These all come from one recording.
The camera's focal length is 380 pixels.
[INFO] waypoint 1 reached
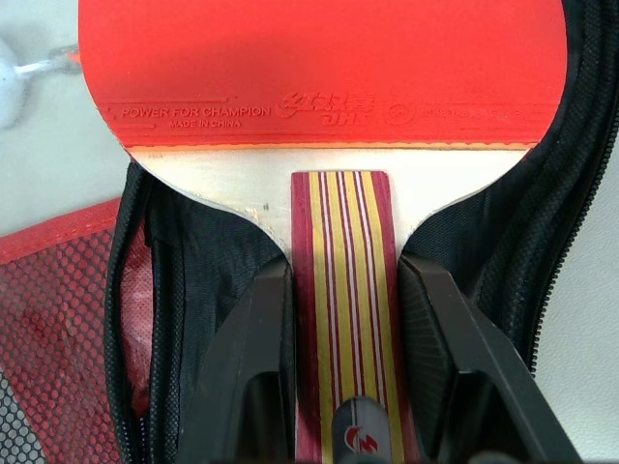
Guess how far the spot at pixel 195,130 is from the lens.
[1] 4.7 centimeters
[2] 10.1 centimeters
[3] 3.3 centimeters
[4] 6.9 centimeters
2
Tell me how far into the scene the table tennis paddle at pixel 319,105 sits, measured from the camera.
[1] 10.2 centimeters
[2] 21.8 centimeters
1
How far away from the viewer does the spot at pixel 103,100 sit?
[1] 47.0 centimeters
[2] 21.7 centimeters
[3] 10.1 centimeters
3
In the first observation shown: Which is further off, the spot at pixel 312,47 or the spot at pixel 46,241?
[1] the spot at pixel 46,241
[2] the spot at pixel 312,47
1
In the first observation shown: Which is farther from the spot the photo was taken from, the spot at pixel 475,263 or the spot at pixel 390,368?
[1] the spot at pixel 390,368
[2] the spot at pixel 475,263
2
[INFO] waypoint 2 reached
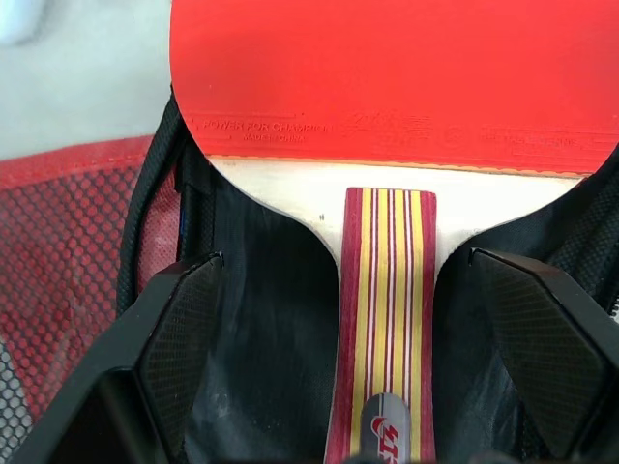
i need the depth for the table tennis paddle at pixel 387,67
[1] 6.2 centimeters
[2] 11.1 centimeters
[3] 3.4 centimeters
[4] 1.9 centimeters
2
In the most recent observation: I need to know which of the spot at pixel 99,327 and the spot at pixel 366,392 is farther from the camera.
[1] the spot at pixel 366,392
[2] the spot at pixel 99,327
2
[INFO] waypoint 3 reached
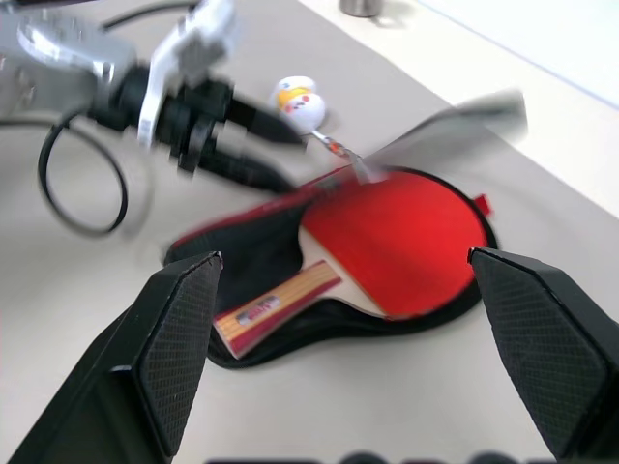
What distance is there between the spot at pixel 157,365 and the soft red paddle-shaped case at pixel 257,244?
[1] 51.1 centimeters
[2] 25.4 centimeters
2
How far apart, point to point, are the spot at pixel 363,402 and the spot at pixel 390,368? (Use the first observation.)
0.9 centimeters
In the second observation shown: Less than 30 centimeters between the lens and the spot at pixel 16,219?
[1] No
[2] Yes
2
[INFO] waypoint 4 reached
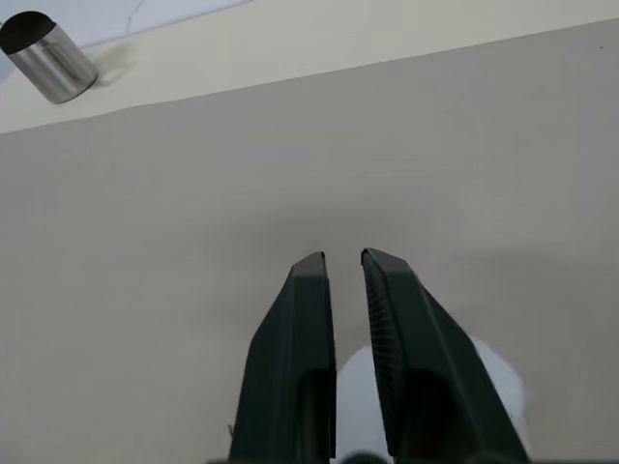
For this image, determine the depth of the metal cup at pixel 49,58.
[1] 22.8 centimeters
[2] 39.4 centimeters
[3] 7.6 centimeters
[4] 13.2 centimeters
2
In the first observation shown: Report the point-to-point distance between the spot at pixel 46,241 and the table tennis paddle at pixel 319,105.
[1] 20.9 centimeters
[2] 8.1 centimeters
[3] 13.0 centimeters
3
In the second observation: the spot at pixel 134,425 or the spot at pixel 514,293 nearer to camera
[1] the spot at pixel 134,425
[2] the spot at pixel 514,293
1
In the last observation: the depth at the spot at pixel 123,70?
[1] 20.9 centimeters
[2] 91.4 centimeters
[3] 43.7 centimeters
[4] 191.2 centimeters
3
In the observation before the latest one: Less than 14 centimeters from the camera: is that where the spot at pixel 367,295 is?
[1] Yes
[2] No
2
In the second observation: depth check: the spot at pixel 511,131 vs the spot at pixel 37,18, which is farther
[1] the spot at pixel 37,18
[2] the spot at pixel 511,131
1
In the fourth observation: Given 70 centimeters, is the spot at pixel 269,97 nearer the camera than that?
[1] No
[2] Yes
2
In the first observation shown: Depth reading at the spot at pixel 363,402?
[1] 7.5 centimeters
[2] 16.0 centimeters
1
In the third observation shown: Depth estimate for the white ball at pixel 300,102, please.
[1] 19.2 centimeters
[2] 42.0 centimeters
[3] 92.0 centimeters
2
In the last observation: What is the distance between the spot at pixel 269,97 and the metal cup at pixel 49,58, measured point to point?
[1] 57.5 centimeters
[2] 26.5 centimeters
2
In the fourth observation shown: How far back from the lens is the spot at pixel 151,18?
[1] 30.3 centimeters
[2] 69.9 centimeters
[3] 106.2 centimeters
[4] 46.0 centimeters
4
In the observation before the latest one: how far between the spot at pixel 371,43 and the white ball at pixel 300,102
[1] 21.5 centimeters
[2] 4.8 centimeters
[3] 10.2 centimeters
1
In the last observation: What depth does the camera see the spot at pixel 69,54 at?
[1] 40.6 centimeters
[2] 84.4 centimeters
1
